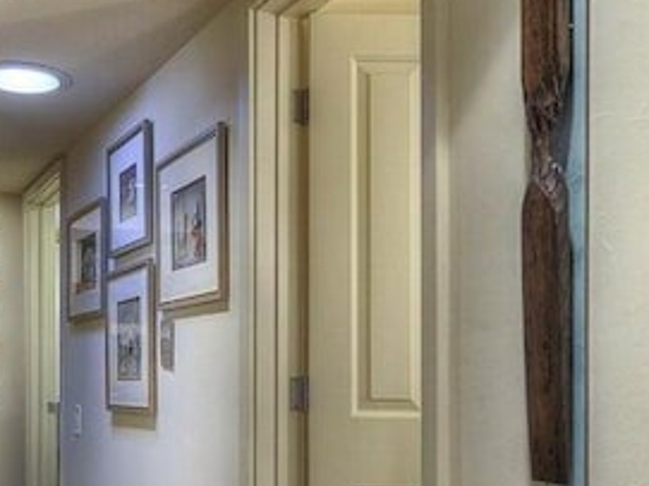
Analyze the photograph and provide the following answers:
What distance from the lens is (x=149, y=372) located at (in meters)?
3.01

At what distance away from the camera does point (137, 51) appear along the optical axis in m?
2.89

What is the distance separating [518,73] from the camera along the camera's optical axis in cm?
150

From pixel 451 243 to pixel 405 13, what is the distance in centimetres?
104

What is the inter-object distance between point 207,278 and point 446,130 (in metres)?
1.11

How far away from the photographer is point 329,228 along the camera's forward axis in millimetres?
2357

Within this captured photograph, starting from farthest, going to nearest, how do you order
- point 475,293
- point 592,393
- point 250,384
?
point 250,384 → point 475,293 → point 592,393

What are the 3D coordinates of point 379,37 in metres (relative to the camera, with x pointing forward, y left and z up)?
(2.43, -0.13, 0.53)

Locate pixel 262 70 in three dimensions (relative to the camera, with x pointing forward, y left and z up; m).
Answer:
(2.39, 0.17, 0.44)

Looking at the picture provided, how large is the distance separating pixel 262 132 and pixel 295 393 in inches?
26.9

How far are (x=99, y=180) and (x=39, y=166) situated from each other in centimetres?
96

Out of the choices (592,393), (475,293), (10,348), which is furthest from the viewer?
(10,348)

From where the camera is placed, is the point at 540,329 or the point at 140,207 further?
the point at 140,207

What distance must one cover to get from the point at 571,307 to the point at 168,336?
70.4 inches

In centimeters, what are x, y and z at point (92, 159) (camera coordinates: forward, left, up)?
(373, 97, 35)

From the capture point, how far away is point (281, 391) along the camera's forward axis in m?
2.31

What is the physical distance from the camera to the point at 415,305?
237 centimetres

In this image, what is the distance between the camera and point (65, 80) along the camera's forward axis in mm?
3114

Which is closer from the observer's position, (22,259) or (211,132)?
(211,132)

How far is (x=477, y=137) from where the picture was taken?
1590 mm

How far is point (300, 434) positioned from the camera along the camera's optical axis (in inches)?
91.1

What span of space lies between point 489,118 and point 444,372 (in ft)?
1.44
